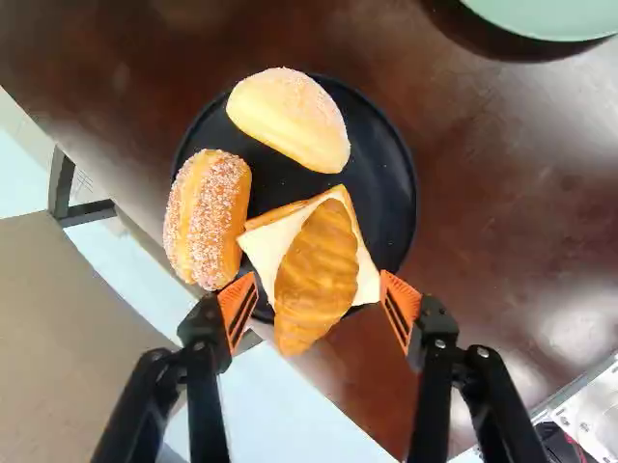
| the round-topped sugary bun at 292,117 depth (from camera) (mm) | 175 |
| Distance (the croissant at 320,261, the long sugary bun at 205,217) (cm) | 10.6 |
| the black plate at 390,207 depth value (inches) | 9.0 |
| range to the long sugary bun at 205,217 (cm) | 19.5 |
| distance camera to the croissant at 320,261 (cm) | 17.2 |
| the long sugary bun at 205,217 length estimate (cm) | 12.5 |
